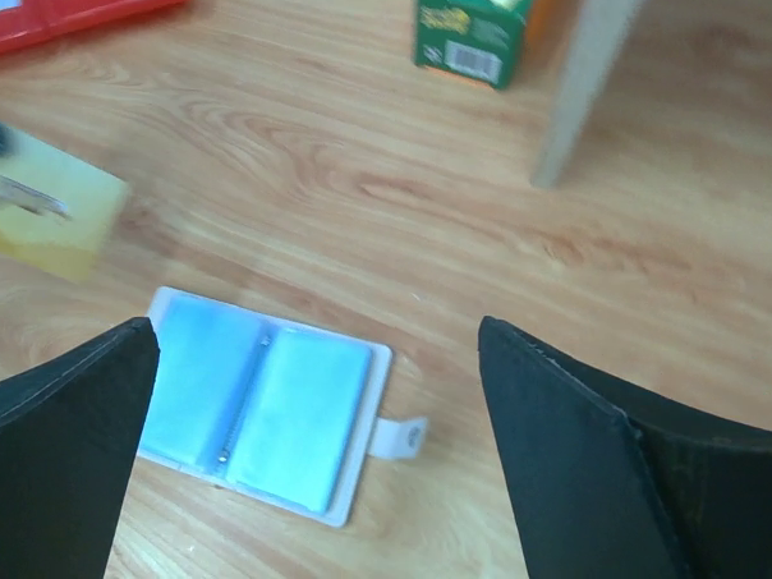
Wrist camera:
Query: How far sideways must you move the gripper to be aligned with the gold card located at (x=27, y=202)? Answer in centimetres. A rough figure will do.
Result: Left by 12 cm.
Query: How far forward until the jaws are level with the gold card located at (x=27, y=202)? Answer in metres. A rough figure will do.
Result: Around 0.10 m.
